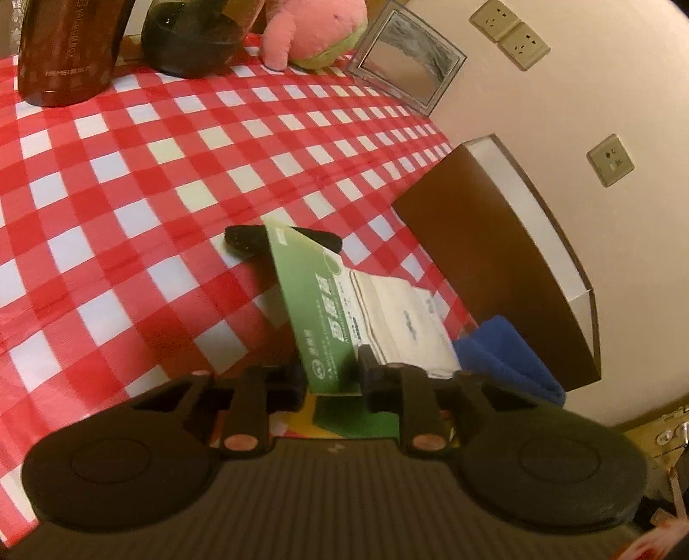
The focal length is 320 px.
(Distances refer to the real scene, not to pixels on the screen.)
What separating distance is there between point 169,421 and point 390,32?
62.4 cm

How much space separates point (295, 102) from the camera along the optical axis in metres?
0.370

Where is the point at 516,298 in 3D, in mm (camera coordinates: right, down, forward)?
(206, 29, 322)

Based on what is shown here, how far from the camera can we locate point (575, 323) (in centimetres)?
28.5

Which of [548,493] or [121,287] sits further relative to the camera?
[121,287]

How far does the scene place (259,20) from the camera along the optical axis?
1.233 ft

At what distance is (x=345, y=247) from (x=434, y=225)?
4.74 inches

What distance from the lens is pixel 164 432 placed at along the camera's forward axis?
0.058 metres

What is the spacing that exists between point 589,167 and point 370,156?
486mm

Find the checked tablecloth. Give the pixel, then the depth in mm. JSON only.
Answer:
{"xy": [129, 181], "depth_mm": 199}

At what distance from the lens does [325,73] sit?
0.462 meters

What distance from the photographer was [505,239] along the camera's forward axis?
304 millimetres

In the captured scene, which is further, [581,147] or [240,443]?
[581,147]

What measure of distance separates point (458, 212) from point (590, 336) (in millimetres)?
299

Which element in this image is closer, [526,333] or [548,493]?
[548,493]

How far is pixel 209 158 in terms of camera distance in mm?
254

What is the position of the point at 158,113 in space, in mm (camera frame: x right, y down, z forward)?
(-166, -149, 240)

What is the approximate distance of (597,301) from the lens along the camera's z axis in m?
0.563
